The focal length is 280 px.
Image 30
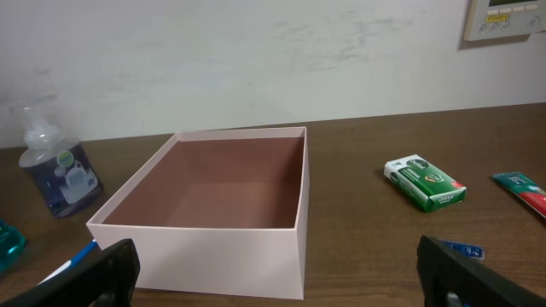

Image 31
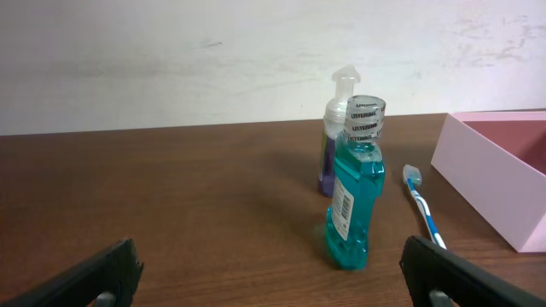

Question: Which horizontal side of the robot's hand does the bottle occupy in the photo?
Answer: Right

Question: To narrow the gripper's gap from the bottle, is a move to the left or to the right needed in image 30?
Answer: Left

